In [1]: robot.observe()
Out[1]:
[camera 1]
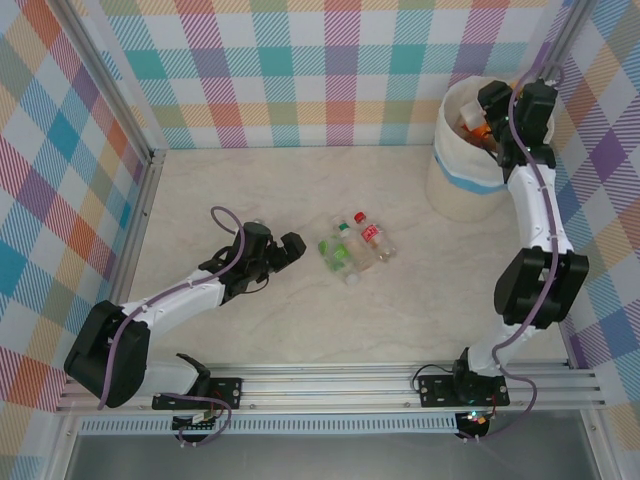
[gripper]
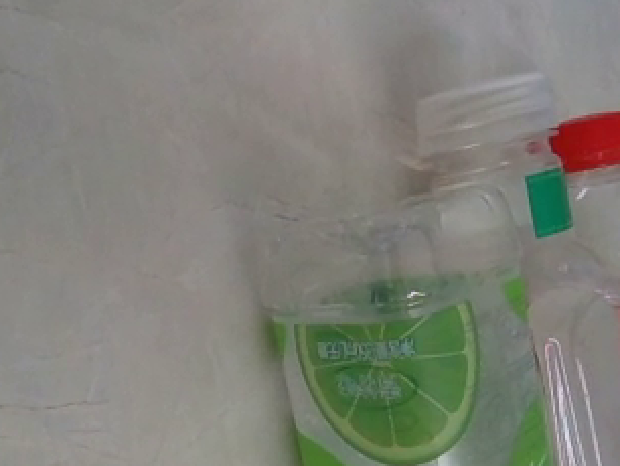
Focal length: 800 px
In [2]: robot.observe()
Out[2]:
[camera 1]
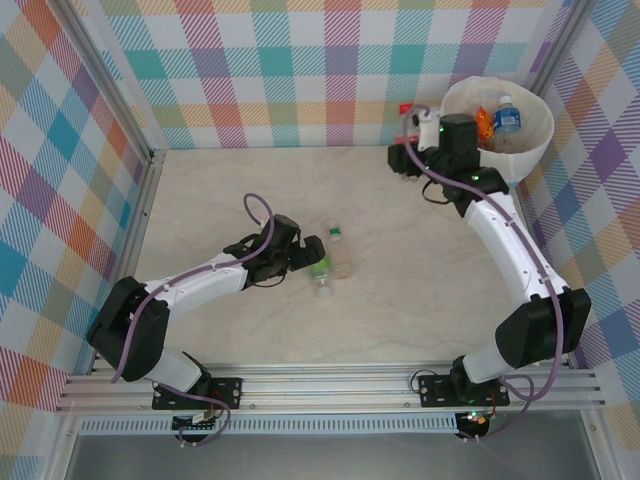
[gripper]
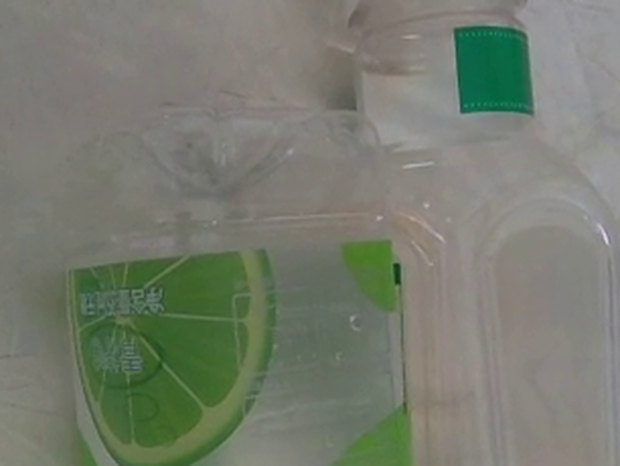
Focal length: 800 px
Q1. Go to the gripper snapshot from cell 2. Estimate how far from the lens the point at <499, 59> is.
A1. I'd estimate 179 millimetres.

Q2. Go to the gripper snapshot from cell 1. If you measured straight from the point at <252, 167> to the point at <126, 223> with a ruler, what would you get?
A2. roughly 46 millimetres

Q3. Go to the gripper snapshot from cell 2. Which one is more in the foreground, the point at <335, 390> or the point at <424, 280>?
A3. The closer one is the point at <335, 390>.

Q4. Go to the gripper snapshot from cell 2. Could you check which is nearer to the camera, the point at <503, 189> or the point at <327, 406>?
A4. The point at <327, 406> is nearer the lens.

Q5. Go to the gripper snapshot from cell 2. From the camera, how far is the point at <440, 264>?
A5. It's roughly 158 millimetres from the lens.

